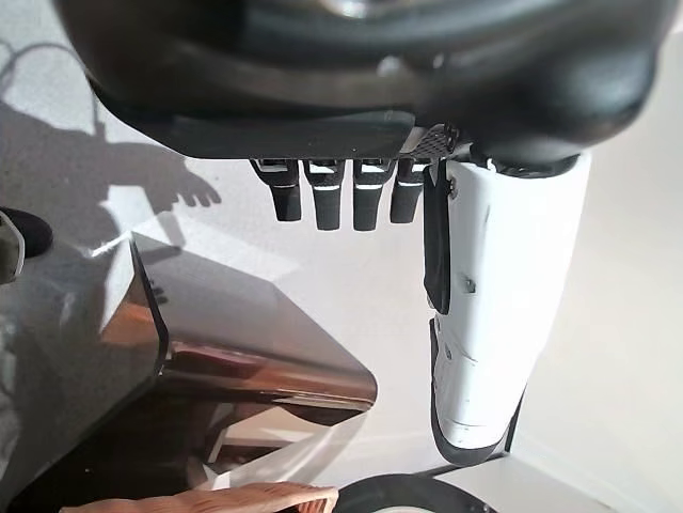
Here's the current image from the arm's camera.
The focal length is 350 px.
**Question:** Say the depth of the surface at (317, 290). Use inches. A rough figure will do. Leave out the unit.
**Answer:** 33

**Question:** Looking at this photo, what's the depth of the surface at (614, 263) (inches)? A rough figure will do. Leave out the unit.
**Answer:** 58

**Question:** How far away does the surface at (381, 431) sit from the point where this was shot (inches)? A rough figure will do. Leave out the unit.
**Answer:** 42

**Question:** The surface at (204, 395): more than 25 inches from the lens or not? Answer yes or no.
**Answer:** No.

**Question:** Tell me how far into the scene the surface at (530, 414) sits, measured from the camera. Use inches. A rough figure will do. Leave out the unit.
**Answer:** 66

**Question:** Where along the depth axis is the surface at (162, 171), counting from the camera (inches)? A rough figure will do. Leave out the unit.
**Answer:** 23

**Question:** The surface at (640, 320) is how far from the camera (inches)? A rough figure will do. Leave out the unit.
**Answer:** 54

